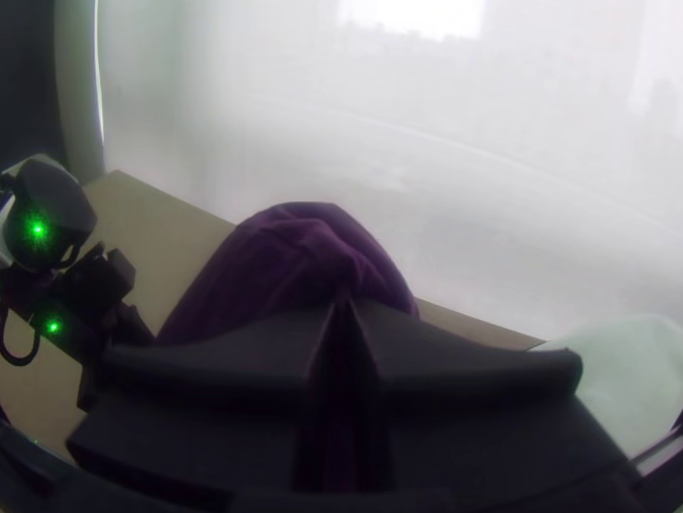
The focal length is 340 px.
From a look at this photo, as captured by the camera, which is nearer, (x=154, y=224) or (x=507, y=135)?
(x=507, y=135)

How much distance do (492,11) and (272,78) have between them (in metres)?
0.41

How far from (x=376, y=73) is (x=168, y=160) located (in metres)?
0.63

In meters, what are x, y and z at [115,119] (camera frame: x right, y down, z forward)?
(-0.754, -0.426, 0.859)

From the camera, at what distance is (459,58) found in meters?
0.42

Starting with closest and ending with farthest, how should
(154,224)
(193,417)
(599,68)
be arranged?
(193,417) → (599,68) → (154,224)

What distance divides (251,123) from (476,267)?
1.733ft

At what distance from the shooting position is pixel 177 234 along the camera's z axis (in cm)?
57.6

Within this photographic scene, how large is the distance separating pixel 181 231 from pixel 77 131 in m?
1.07

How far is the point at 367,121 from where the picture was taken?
53.6 cm

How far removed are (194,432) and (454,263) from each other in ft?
2.01

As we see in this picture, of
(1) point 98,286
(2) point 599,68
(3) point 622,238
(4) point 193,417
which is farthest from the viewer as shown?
(3) point 622,238

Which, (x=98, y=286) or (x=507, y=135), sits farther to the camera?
(x=507, y=135)

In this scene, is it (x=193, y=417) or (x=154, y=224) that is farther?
(x=154, y=224)

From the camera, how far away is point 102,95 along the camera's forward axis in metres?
0.84

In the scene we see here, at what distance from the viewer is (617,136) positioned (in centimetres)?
36.5

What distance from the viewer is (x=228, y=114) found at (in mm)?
647

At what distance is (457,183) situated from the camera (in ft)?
1.73

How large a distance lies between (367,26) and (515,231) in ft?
1.39

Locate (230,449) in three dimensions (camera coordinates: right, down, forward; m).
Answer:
(-0.013, 0.024, 0.035)

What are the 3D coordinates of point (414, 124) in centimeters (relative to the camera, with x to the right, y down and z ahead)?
(11.9, -21.2, 50.5)

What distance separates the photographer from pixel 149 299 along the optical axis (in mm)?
447

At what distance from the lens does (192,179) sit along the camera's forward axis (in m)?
0.81
